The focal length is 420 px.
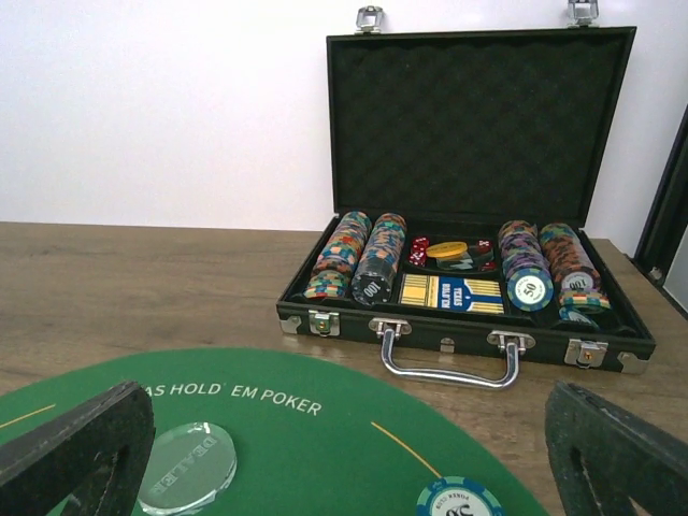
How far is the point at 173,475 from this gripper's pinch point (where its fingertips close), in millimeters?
213

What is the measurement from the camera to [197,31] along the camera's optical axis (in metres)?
0.486

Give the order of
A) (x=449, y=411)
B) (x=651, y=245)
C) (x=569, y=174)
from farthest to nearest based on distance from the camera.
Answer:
(x=651, y=245)
(x=569, y=174)
(x=449, y=411)

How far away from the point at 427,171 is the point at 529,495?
0.350 metres

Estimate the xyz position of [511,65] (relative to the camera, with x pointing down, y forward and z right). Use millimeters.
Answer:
(-198, 427, 174)

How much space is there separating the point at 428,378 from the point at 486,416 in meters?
0.049

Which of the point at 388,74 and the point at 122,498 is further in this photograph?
the point at 388,74

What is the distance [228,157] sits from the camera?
553mm

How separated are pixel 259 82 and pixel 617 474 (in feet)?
1.704

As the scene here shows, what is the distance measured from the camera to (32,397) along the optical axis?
1.049 ft

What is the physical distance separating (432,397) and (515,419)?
5.8 cm

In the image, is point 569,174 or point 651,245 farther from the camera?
point 651,245

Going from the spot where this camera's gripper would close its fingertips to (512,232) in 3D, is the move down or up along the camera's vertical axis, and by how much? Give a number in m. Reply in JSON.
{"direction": "up", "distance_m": 0.062}

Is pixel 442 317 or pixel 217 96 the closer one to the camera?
pixel 442 317

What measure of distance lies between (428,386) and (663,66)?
1.381ft

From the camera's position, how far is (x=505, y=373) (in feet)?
1.072

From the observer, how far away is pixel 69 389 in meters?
0.325

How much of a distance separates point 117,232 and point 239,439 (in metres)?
0.437

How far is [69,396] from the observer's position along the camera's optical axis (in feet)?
1.048

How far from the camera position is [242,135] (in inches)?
21.12

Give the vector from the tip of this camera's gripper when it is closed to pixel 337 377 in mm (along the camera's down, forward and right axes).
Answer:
(59, 232, -5)

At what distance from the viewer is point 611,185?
0.503 meters

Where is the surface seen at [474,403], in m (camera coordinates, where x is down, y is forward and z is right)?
(0.106, 0.302, 0.096)

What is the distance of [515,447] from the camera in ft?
0.883

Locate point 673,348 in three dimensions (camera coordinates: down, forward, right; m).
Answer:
(0.076, 0.346, 0.276)

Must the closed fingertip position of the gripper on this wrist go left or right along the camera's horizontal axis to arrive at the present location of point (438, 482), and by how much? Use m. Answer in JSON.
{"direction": "right", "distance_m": 0.045}

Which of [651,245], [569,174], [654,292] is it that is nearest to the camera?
[654,292]
